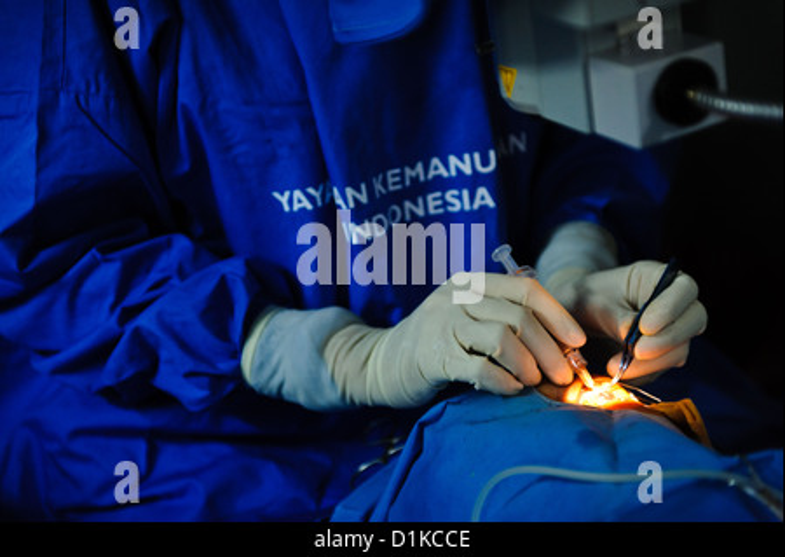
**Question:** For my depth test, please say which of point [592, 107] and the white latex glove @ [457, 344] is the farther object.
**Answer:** The white latex glove @ [457, 344] is more distant.

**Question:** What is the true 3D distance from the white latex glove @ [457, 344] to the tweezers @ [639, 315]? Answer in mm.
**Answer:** That's roughly 123 millimetres.

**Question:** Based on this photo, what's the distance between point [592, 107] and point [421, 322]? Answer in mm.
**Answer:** Estimated: 237 millimetres.

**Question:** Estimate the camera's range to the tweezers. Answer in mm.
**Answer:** It's about 898 millimetres away.

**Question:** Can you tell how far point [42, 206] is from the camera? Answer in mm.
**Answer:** 940 millimetres or so.

